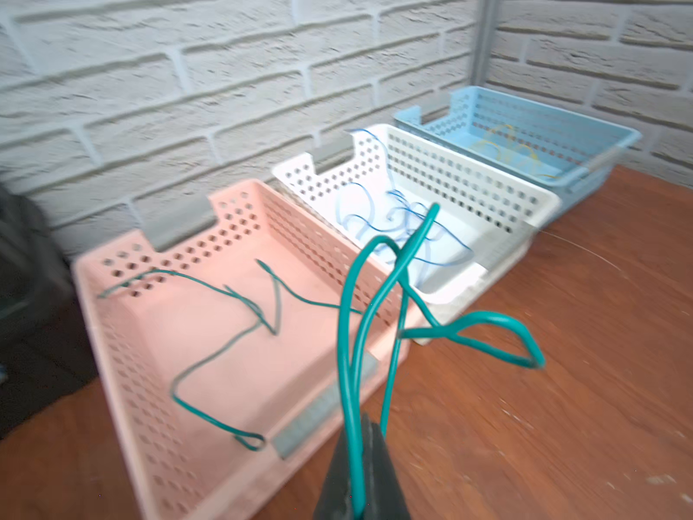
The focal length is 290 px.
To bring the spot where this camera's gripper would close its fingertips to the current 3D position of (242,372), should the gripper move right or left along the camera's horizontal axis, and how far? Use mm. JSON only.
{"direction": "left", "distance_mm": 106}

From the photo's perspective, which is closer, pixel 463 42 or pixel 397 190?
pixel 397 190

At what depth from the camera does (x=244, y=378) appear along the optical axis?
0.933ft

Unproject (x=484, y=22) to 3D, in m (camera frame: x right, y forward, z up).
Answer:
(0.288, 0.599, 0.458)

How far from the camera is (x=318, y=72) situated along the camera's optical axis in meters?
0.481

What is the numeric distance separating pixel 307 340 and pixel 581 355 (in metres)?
0.271

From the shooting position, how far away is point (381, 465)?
0.073 m

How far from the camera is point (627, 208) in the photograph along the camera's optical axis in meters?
0.402

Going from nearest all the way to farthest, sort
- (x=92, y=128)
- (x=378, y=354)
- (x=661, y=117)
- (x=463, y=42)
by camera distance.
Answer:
1. (x=378, y=354)
2. (x=92, y=128)
3. (x=661, y=117)
4. (x=463, y=42)

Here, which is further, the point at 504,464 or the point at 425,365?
the point at 425,365

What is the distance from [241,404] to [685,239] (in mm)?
557

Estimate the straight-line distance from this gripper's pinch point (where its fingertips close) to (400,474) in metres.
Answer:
0.167

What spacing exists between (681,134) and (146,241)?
30.54 inches

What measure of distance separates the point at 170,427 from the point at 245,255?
213mm

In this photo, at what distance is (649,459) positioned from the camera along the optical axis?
0.681 feet

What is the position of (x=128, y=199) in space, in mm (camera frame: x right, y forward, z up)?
(-297, 417, 76)

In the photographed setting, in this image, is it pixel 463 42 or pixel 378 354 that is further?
pixel 463 42

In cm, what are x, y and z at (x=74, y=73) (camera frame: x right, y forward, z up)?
(-29.4, 33.7, 19.0)

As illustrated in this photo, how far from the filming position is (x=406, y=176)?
0.474m

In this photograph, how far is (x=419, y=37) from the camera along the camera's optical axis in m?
0.555

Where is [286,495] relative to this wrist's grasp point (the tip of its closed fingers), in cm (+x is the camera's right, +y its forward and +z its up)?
(-5.1, 12.6, -11.5)

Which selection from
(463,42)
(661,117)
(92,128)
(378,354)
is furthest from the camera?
(463,42)

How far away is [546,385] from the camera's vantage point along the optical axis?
0.252 meters

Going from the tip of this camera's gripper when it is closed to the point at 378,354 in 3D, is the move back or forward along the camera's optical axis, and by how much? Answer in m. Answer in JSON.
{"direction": "forward", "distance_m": 0.104}

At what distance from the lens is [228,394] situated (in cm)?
27.6

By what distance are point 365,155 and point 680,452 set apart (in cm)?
45.9

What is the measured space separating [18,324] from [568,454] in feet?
1.419
